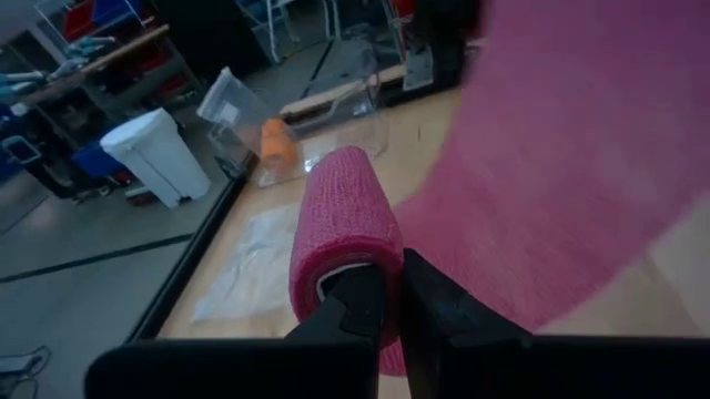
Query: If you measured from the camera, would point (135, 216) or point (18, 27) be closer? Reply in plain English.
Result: Comparing how far point (135, 216) and point (18, 27) are from the camera, the nearer is point (135, 216).
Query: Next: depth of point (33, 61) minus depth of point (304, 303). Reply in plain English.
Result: Measured from the camera, point (33, 61) sits behind point (304, 303) by 4.23 m.
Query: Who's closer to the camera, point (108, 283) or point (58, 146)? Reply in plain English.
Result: Between point (58, 146) and point (108, 283), the nearer to the camera turns out to be point (108, 283).
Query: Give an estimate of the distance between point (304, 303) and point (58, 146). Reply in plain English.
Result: Point (58, 146) lies at a distance from point (304, 303) of about 3.96 m.
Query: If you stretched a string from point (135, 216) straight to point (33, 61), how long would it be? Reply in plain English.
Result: The vector from point (135, 216) to point (33, 61) has a length of 3.30 m.
